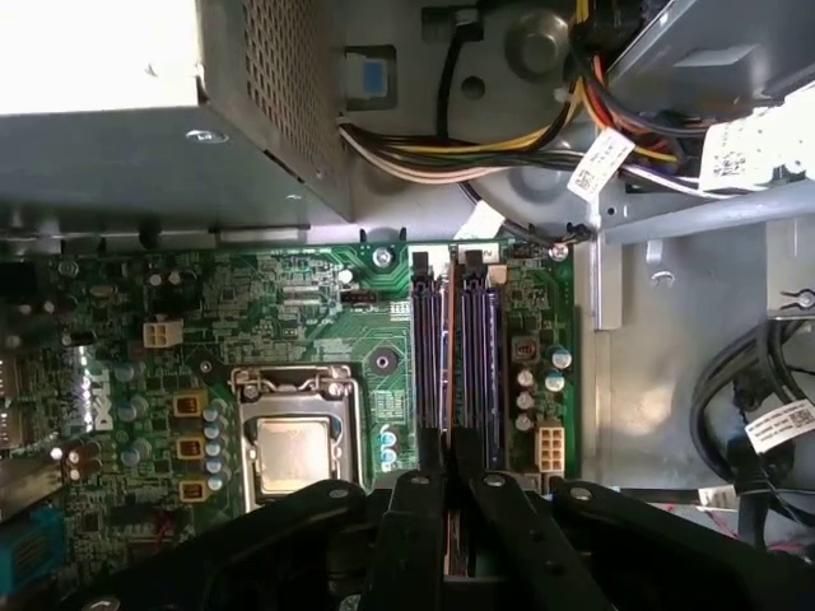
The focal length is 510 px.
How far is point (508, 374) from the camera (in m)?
0.203
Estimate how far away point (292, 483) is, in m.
0.212
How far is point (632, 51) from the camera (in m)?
0.147
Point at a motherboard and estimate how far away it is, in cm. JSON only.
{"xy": [187, 387], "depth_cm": 21.2}
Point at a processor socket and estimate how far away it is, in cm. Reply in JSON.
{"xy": [301, 420], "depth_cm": 20.9}
